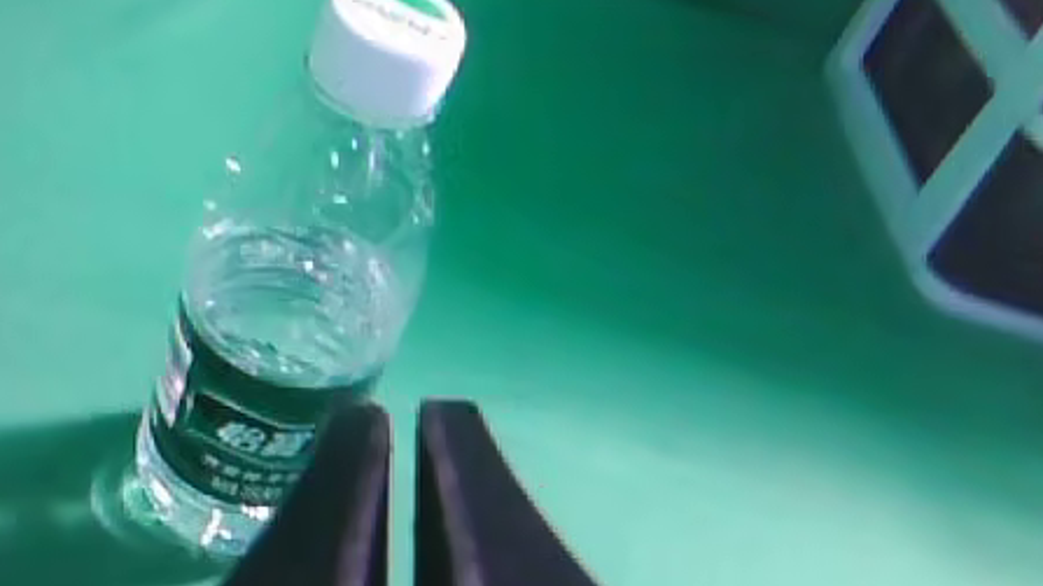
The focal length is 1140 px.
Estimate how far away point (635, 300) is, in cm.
49.2
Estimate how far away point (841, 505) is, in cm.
43.0
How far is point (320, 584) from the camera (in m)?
0.081
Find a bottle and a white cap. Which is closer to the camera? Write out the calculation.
Bottle: at (313, 236), depth ≈ 27.6 cm
White cap: at (393, 38), depth ≈ 23.6 cm
Depths: 23.6 < 27.6
Closer: white cap
